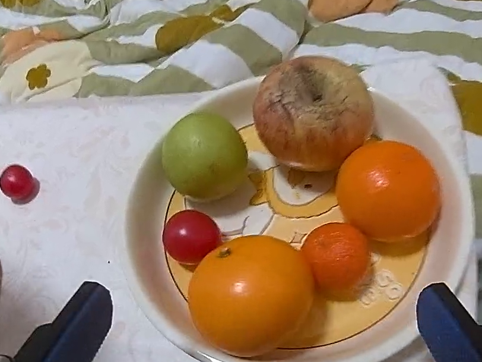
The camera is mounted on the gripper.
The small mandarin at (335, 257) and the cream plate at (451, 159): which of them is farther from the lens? the cream plate
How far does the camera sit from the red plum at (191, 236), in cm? 19.1 cm
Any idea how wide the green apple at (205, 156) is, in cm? 5.0 cm
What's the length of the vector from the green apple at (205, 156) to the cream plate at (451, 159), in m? 0.142 m
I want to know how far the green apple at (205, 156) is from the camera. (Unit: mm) 198 mm
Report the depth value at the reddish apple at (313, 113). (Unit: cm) 19.1 cm
